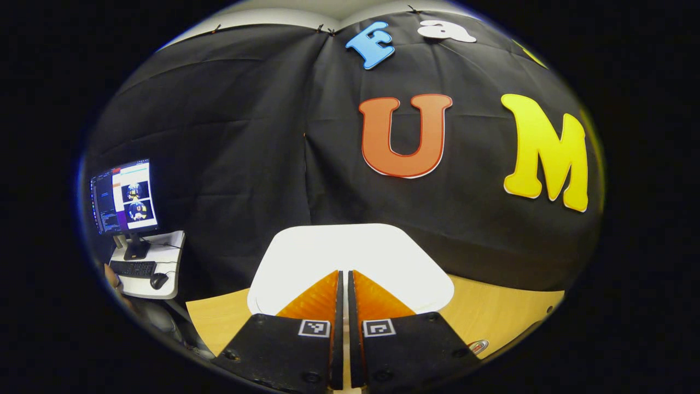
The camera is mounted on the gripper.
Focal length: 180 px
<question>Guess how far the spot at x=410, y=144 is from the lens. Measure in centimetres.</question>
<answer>46.0 cm.</answer>
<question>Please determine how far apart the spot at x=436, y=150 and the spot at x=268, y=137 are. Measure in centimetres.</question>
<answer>60.5 cm.</answer>
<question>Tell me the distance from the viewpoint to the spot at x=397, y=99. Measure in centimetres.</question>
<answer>43.9 cm.</answer>
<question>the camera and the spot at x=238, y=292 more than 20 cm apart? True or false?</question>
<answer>True.</answer>
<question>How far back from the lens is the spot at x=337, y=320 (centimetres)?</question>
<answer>7.3 cm.</answer>
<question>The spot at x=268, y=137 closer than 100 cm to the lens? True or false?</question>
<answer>True.</answer>
